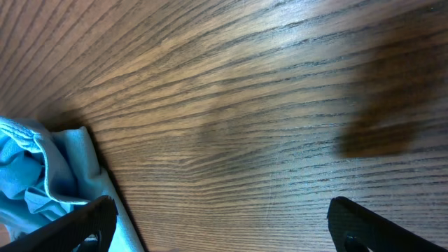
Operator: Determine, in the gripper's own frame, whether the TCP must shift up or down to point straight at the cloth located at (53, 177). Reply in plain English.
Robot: Shift down.
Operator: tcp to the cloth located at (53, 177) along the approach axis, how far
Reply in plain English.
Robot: It's 6.9 cm.
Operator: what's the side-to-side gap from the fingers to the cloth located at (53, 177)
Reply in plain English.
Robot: 13.1 cm left, more or less.
